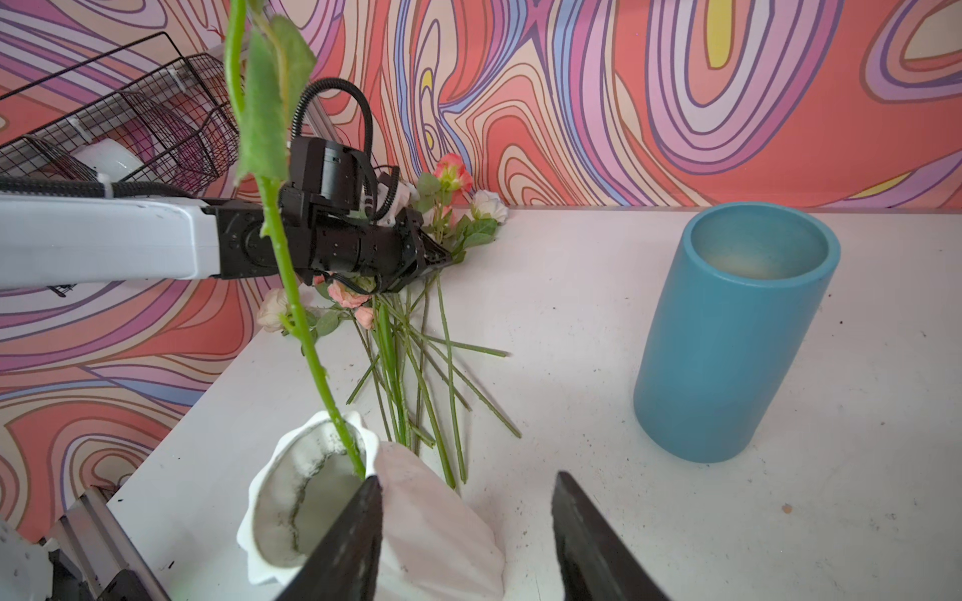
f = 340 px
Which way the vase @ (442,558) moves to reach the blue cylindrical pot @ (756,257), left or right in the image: right.
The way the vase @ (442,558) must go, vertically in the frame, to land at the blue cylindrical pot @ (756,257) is up.
